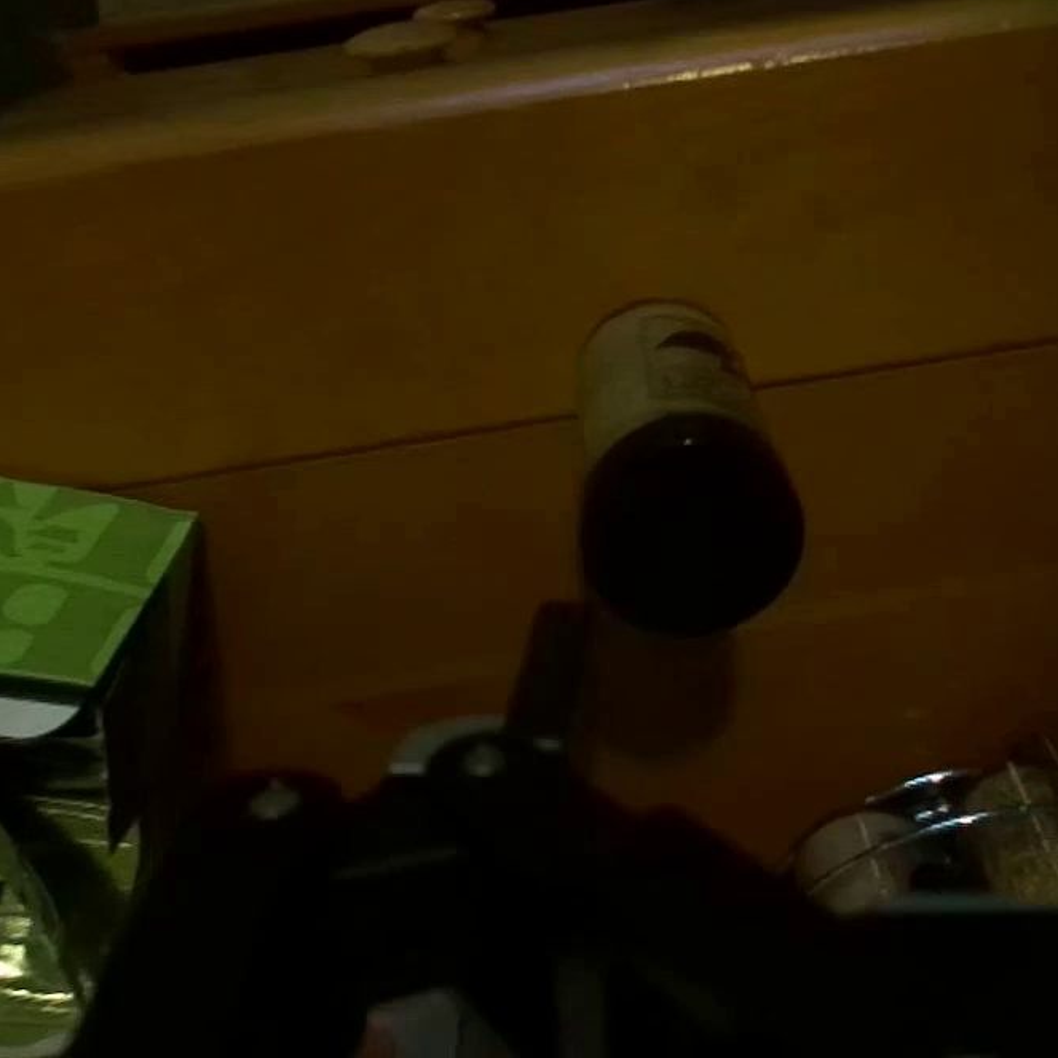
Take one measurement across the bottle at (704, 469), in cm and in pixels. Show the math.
Actual span: about 4.1 cm
Edge pixels: (584, 469), (785, 469)
Span in the image = 785 - 584 = 201 px
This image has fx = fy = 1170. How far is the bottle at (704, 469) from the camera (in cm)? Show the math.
Depth = focal length * actual span / span in the image = 1170 * 4.1 / 201 = 23.9 cm
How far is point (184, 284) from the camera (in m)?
0.29
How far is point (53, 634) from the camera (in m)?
0.26
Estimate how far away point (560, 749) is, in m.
0.12
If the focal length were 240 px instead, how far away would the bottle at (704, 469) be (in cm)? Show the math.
Depth = focal length * actual span / span in the image = 240 * 4.1 / 201 = 4.9 cm
